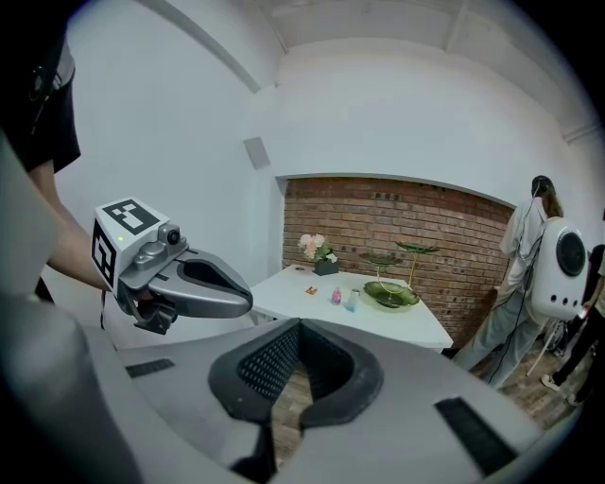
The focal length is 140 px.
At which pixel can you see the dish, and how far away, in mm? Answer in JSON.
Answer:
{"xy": [389, 294], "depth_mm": 580}

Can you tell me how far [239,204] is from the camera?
2.867 ft

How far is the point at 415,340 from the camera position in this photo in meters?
0.32

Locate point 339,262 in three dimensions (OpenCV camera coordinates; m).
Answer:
(0.281, 0.109, 1.071)

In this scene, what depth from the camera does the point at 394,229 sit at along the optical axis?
91.2cm

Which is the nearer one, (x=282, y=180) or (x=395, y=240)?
(x=395, y=240)

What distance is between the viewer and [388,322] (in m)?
0.41

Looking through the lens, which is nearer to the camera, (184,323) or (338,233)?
(184,323)

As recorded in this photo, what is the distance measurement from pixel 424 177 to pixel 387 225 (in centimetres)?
41.0

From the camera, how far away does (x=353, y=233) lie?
1015mm

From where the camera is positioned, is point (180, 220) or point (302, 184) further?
point (302, 184)

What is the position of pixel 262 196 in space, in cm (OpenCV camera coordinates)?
(-29.5, -37.6, 97.9)

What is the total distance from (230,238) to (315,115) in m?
1.02

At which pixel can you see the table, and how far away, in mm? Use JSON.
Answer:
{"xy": [378, 317], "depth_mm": 452}

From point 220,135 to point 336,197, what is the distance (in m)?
0.87

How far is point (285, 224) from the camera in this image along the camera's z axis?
118.5 cm

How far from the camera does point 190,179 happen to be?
0.56m

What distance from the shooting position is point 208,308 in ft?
0.38
